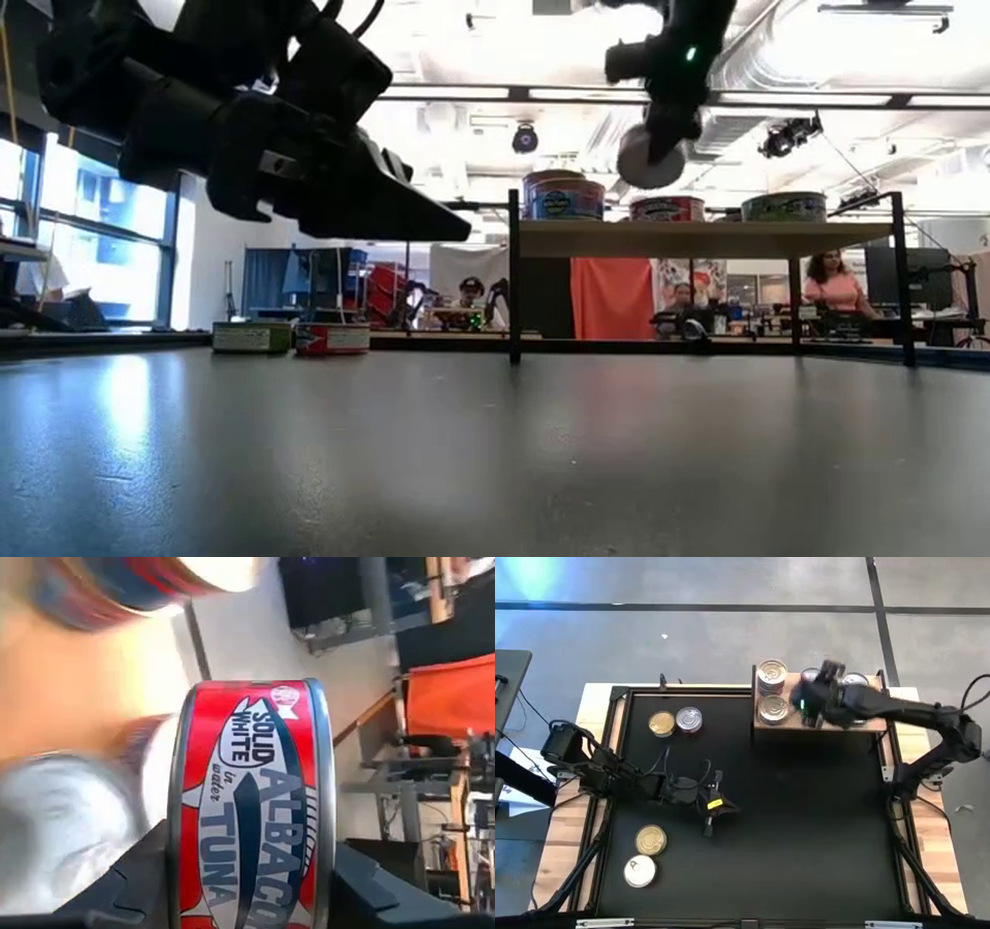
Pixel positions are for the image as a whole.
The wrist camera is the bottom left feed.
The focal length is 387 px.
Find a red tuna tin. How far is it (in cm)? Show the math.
Pixel: (250, 824)
Endpoints: (170, 823), (334, 831)
Size in pixels = sqrt((334 - 170)^2 + (831 - 823)^2) = 164 px
True size ≈ 3.3 cm
Distance from the camera = focal length * true size / size in pixels = 387 * 3.3 / 164 = 7.8 cm
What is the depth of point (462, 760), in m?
3.267
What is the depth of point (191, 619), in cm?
179.2
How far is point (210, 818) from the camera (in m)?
0.078
